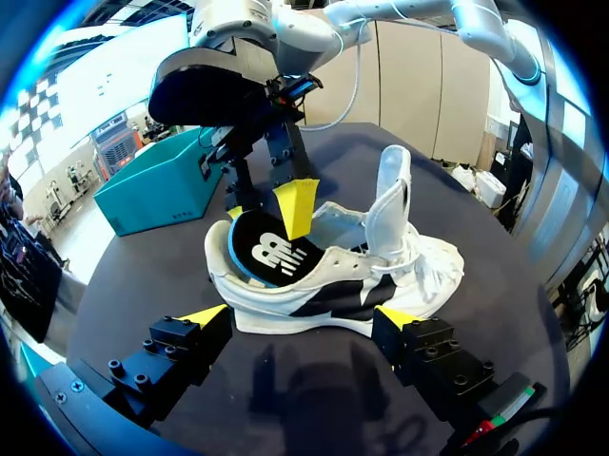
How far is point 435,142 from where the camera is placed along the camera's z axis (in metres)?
1.944

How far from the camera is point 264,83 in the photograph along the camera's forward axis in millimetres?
115

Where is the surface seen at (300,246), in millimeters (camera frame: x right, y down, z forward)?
(-2, 12, 180)

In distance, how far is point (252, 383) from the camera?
0.529 ft

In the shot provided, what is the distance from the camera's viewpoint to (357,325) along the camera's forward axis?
0.591 feet

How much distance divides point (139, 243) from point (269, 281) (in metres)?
0.394

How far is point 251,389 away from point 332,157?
0.560 m

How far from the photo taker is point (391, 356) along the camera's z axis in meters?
0.074

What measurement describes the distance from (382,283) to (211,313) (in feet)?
0.442

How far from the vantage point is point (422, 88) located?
149.0cm

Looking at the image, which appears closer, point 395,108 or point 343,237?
point 343,237

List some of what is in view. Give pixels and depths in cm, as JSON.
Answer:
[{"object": "tongue", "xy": [389, 199], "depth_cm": 10.2}]

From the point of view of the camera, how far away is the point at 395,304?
0.540 feet

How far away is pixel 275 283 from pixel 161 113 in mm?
160

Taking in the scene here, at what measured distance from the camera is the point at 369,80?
1.521 m

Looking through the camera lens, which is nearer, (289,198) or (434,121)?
(289,198)

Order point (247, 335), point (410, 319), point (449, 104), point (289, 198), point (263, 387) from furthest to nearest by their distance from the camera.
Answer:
point (449, 104)
point (247, 335)
point (263, 387)
point (289, 198)
point (410, 319)

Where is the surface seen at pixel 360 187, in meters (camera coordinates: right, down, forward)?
(0.123, -0.096, 0.411)
